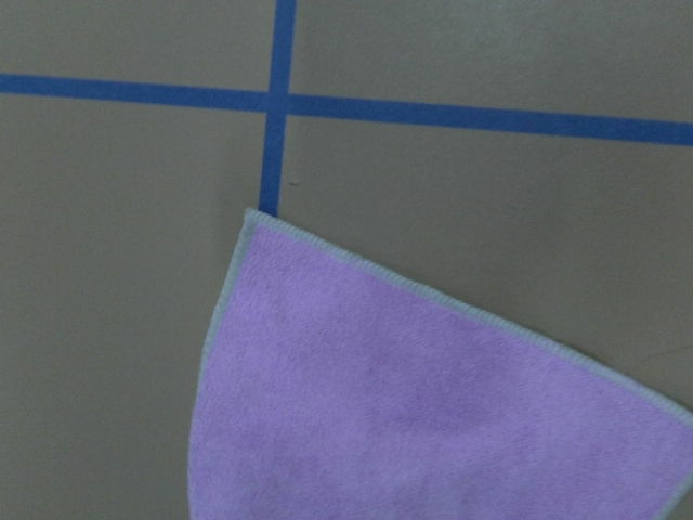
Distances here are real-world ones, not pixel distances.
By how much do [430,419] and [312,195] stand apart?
123 mm

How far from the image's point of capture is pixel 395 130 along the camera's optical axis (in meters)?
0.236

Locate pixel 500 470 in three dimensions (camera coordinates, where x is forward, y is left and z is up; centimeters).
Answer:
(23.8, -7.3, -10.1)

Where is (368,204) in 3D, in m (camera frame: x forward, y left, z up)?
(0.241, -0.010, 0.026)

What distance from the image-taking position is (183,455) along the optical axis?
267mm

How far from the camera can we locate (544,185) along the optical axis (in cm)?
22.8

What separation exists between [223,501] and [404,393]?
10.4 cm

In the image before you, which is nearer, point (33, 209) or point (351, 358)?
point (351, 358)

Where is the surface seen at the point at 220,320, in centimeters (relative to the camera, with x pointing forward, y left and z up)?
(25.5, 6.5, -3.1)

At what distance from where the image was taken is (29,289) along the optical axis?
0.271 metres

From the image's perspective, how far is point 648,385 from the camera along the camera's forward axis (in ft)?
0.751

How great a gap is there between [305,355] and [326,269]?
4.5 centimetres

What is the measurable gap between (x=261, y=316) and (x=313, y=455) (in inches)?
2.87

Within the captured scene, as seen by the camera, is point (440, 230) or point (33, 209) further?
point (33, 209)

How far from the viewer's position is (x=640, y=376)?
22.9 centimetres

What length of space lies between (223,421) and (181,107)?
15.8 cm

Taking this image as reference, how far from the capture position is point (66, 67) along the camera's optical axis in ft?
0.843

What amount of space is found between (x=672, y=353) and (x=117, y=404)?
0.277m

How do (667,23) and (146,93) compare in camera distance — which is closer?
(667,23)

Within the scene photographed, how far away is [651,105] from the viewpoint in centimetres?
21.8

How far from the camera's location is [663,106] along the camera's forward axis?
0.714 ft
